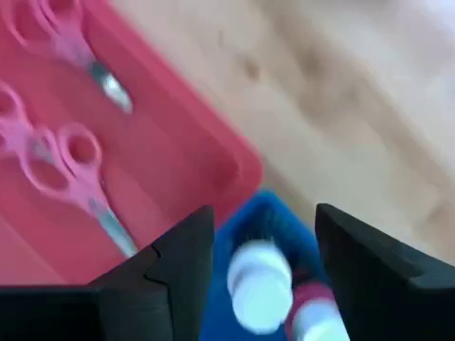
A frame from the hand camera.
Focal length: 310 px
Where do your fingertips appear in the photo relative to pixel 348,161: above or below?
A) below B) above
A
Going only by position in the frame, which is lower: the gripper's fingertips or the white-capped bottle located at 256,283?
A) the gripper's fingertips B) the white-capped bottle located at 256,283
B
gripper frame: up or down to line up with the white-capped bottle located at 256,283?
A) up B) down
B
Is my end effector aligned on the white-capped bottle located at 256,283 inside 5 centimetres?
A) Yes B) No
A
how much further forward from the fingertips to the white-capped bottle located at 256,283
1.2 centimetres
